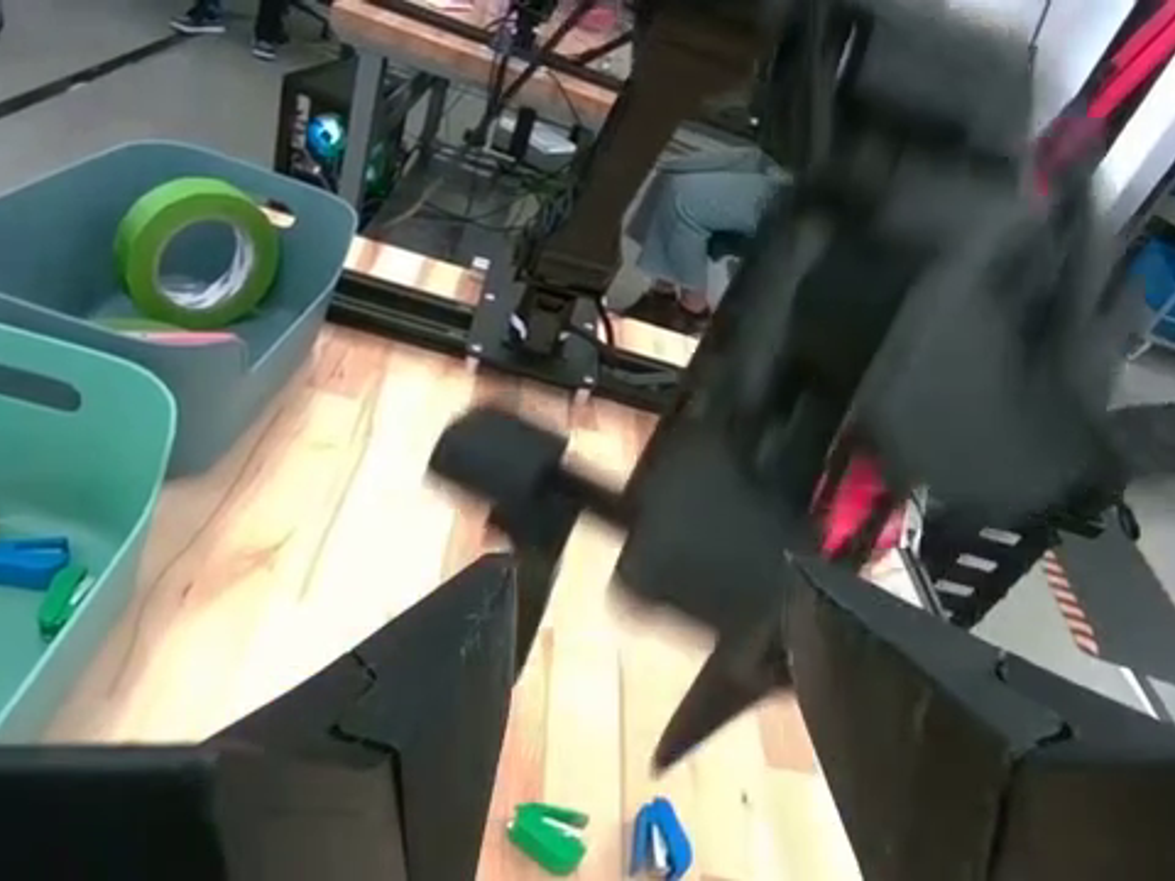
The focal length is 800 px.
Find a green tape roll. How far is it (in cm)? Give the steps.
Position in the image: (182, 204)
Endpoints: (116, 254), (277, 254)
Apparent span = 277 - 116 = 161 px
True span ≈ 11.9 cm
Depth = focal length × true span / apparent span = 800 × 11.9 / 161 = 59.1 cm
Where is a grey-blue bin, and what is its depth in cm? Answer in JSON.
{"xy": [20, 255], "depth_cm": 51.6}
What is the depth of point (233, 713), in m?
0.41
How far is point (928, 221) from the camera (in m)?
0.19
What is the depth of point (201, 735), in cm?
39.2
